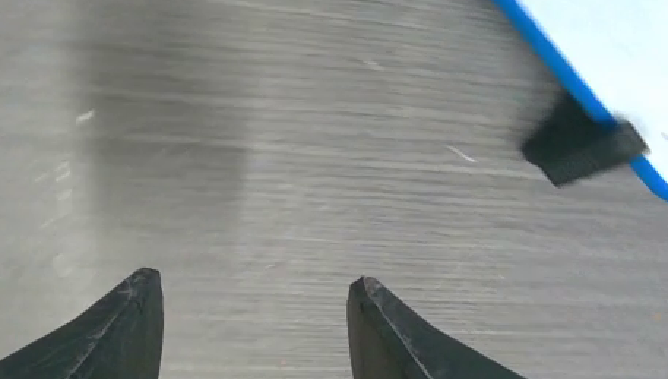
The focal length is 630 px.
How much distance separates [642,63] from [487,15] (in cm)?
5.3

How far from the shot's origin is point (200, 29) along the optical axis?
0.650 ft

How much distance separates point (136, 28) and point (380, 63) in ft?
0.265

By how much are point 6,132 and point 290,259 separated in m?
0.104

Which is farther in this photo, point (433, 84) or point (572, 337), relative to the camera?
point (572, 337)

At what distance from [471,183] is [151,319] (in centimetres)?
14.6

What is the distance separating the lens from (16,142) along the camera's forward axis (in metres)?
0.191

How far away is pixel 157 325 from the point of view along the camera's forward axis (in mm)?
136

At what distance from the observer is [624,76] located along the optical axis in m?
0.199

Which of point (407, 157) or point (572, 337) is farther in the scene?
point (572, 337)

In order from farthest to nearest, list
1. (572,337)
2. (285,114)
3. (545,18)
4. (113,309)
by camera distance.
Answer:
(572,337) → (285,114) → (545,18) → (113,309)

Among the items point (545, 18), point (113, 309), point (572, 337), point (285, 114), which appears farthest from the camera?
point (572, 337)

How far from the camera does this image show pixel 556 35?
0.642ft

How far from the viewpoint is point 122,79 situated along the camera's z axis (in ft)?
0.640

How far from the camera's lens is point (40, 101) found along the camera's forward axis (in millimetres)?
190

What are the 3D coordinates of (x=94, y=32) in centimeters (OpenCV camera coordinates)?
(-7.4, -4.8, 18.9)

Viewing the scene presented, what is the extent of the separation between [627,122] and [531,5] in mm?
53

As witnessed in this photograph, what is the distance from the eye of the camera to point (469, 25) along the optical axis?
0.223 m

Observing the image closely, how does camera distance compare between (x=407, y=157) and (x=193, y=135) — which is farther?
(x=407, y=157)

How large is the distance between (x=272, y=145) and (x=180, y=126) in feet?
0.104

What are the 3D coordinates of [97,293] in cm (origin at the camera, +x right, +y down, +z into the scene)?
(-8.2, 3.6, 21.1)

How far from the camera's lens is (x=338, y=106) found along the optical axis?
21.7 cm

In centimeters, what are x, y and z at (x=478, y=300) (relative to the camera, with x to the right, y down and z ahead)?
(5.6, 4.4, 25.5)
